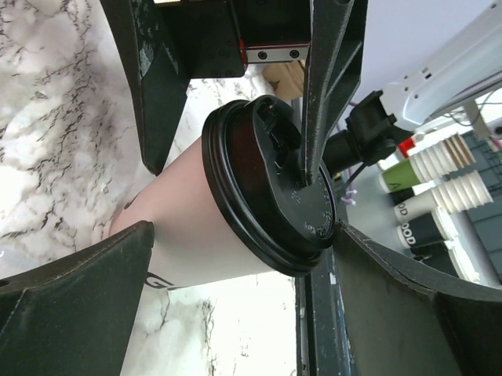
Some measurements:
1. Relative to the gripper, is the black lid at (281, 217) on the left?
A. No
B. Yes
A
